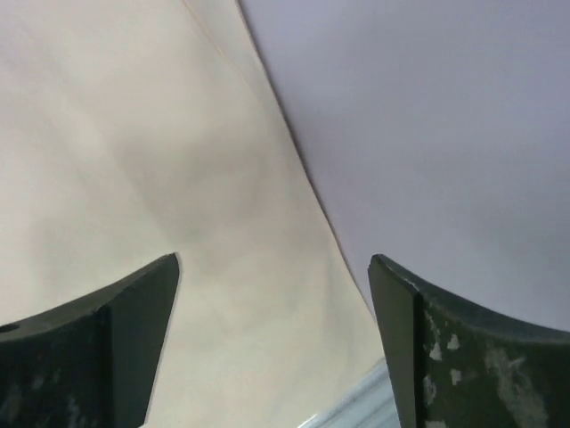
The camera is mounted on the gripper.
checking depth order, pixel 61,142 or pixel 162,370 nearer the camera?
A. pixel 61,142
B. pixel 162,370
A

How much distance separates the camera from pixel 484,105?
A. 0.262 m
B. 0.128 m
B

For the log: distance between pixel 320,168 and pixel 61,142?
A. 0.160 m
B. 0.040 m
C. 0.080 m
A

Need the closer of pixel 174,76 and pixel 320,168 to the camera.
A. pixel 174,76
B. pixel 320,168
A

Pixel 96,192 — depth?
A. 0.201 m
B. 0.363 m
A

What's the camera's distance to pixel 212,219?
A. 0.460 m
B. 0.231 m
B

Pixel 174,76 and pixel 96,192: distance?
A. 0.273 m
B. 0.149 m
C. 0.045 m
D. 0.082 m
D

